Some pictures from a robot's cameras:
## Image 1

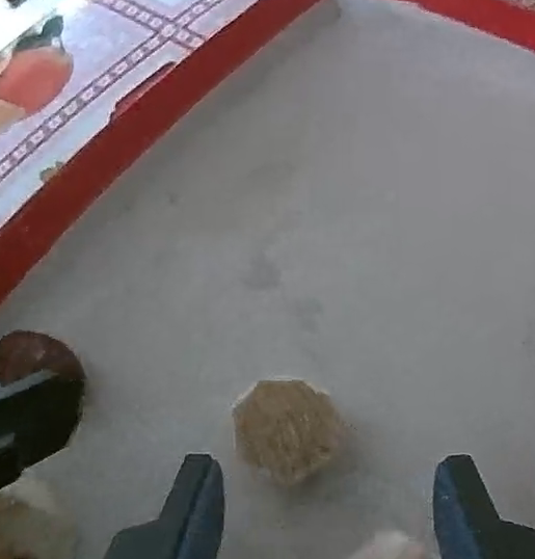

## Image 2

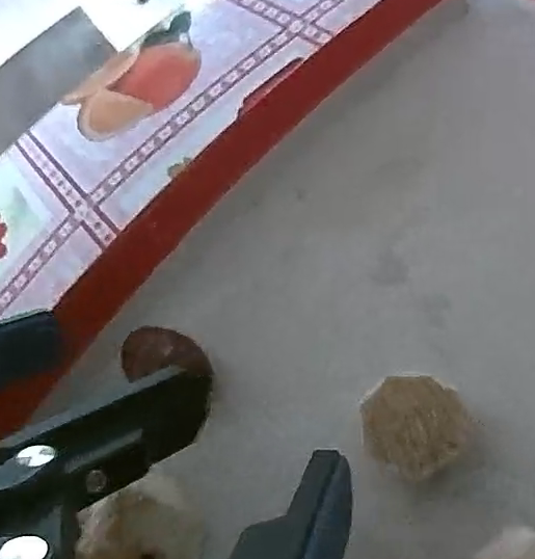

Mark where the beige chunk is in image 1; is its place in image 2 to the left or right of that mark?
Right

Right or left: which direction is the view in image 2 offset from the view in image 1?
Left

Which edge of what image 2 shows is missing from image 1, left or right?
Left

